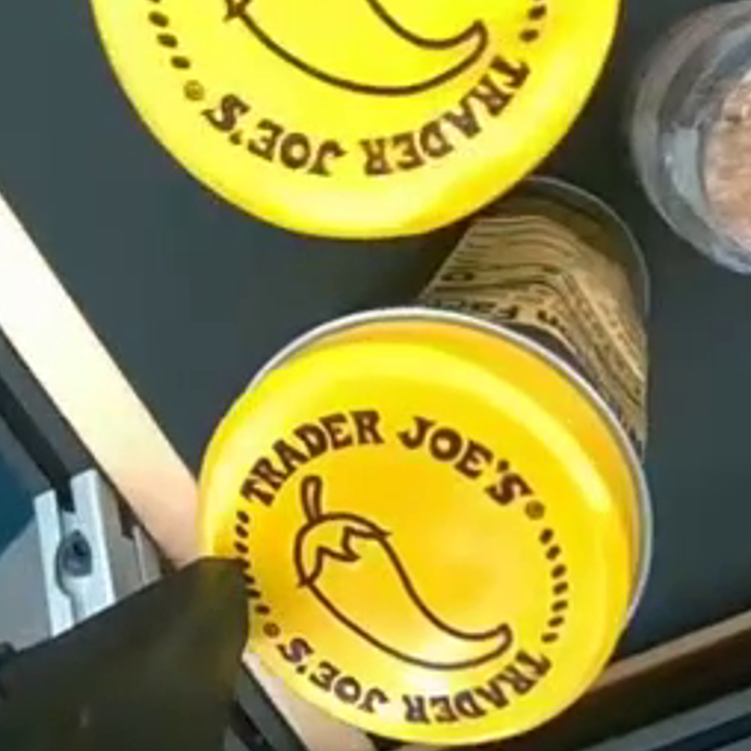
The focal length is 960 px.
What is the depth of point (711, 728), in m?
0.221
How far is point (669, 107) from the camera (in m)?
0.145
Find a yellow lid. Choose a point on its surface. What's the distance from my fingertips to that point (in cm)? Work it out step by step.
Where the fingertips would meet: pixel (522, 596), depth ≈ 10.9 cm
Yellow lid: pixel (356, 39), depth ≈ 9.0 cm
Ahead = object depth - fingertip depth = 9.0 - 10.9 = -1.9 cm
Right of the fingertips ≈ -1.7 cm
Down from the fingertips ≈ -5.6 cm
Distance = √(ahead² + right² + down²) = √((-1.9)² + (-1.7)² + (-5.6)²) = 6.2 cm
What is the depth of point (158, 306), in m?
0.208
